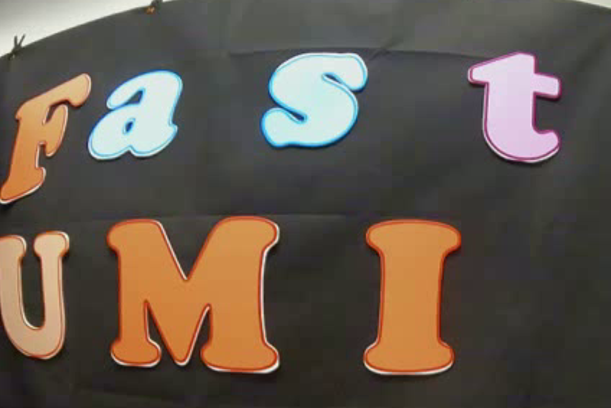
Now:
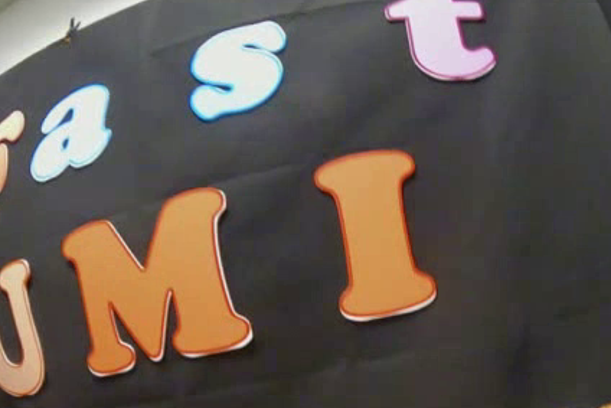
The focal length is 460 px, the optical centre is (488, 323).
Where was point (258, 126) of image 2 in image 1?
[323, 166]
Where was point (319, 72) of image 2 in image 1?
[391, 124]
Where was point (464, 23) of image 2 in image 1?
[539, 100]
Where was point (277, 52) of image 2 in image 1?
[356, 91]
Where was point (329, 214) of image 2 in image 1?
[372, 270]
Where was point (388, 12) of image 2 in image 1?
[471, 73]
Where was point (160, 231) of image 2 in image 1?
[209, 247]
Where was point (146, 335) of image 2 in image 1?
[175, 339]
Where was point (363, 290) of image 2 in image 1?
[388, 347]
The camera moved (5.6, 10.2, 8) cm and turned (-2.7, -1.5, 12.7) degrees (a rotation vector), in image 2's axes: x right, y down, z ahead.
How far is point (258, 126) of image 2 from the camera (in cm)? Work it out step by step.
Same point in image 1: (323, 166)
Lens distortion: too large to triangulate
Depth ≈ 63.2 cm
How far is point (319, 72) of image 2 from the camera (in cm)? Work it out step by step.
Same point in image 1: (391, 124)
Lens distortion: too large to triangulate
Depth ≈ 64.7 cm
